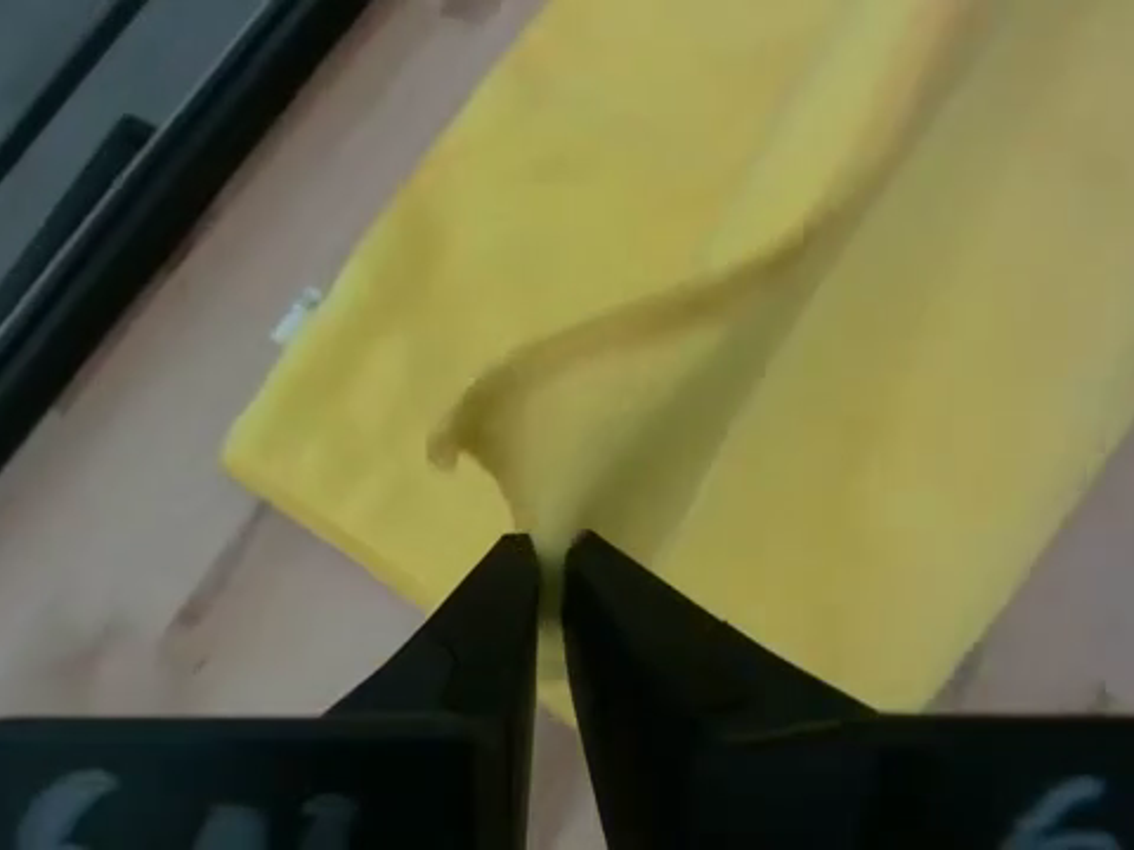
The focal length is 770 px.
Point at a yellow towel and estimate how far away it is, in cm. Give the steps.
Position in the image: (780, 279)
Edges: (492, 74), (1080, 490)
Size in pixels = √((1080 − 492)² + (490 − 74)²) = 720 px
True size ≈ 21.8 cm
Distance from the camera = focal length × true size / size in pixels = 770 × 21.8 / 720 = 23.3 cm
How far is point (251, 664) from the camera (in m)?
0.230
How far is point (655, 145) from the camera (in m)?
0.247
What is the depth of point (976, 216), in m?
0.208
